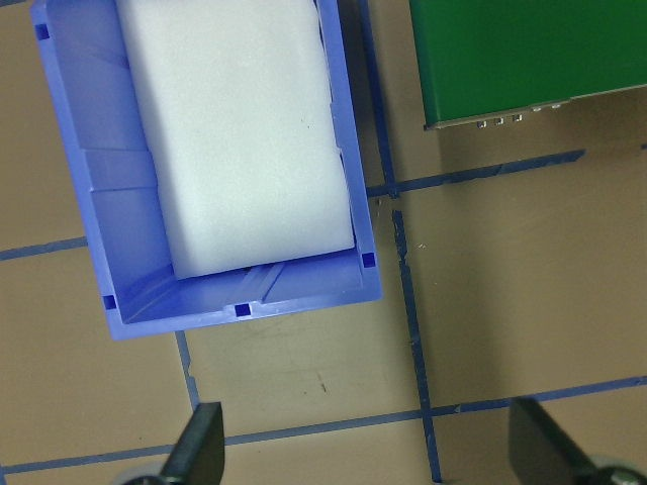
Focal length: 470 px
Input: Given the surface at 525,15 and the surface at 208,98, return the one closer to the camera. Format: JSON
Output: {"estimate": "surface at 525,15"}
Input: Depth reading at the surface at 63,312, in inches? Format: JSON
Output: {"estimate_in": 19.3}
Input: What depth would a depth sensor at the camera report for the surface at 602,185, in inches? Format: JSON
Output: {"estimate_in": 17.4}
